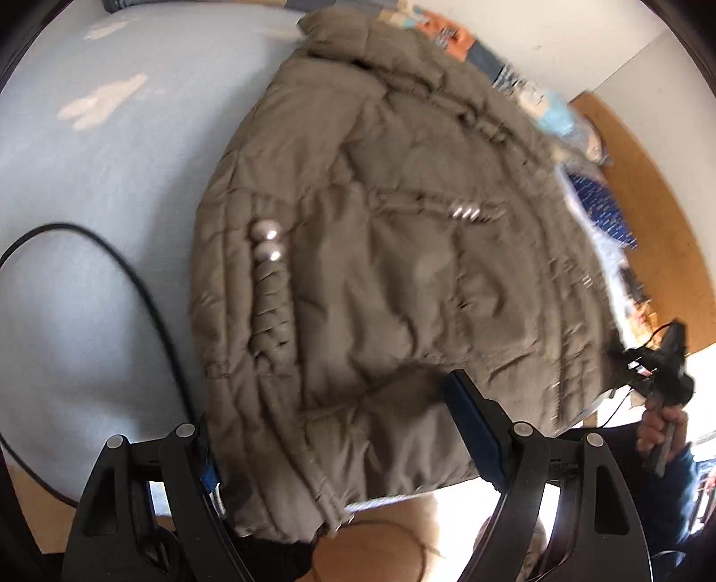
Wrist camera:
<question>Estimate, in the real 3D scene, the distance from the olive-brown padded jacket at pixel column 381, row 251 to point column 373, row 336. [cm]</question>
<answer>3.8 centimetres</answer>
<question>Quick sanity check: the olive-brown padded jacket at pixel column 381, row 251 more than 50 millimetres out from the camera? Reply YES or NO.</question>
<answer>YES</answer>
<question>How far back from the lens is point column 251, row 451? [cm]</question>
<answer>7.7 centimetres</answer>
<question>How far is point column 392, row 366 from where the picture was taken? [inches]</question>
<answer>4.2 inches</answer>
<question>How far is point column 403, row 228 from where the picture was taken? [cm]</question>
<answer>13.1 centimetres</answer>
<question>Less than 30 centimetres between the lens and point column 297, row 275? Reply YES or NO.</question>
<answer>YES</answer>
